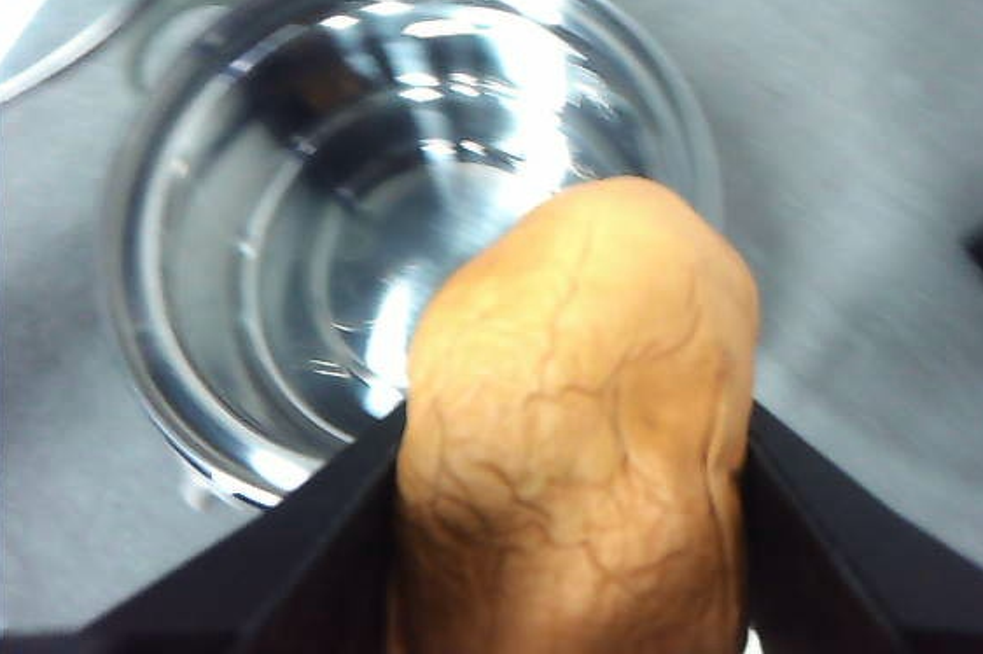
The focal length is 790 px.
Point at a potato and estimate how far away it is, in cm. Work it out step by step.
Location: (581, 411)
Opposite edges: (407, 410), (748, 427)
Apparent size = √((748 − 407)² + (427 − 410)²) = 341 px
Physical size ≈ 4.1 cm
Depth = focal length × physical size / apparent size = 790 × 4.1 / 341 = 9.5 cm
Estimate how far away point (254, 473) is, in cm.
28.2
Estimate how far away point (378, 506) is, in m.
0.096
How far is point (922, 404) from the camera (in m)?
0.417
